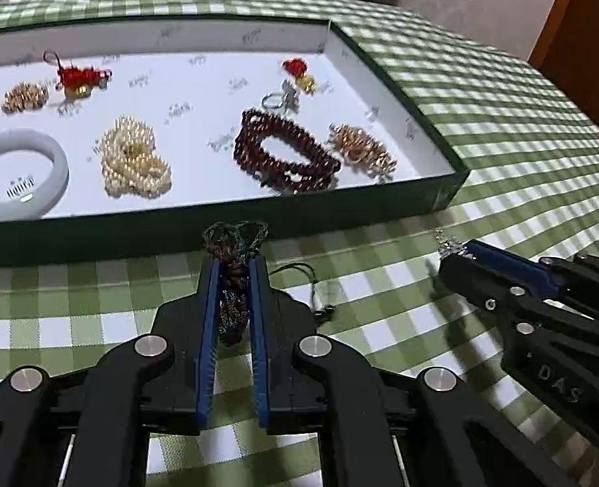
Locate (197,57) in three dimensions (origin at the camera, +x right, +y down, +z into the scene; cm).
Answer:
(-8.4, -15.6, 30.3)

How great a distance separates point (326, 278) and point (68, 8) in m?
0.37

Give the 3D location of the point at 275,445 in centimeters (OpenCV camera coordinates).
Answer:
(-0.7, 8.2, 14.7)

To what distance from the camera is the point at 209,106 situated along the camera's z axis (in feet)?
0.87

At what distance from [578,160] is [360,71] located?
11.56 inches

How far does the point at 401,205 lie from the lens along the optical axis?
0.23 meters

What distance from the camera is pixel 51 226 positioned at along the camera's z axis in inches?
5.58

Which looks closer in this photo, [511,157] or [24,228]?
[24,228]

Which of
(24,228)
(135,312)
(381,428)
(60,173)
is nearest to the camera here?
(381,428)

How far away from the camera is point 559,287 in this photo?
165mm

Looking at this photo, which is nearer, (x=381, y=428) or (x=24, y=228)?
(x=381, y=428)

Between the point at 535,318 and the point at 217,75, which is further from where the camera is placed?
the point at 217,75

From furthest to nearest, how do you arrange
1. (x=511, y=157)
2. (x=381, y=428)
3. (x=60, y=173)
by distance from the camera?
(x=511, y=157), (x=60, y=173), (x=381, y=428)

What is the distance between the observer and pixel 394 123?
0.944 ft

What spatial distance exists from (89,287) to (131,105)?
143 mm

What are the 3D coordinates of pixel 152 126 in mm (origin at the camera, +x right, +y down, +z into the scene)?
(-94, -74, 236)

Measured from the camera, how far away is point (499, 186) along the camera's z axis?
296mm

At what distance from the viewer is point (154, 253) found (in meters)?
0.18

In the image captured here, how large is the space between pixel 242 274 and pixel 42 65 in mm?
270

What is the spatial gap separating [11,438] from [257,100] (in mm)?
275

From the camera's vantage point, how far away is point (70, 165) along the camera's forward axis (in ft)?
0.66

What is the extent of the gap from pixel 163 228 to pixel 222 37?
22.1 centimetres

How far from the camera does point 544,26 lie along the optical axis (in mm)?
1315
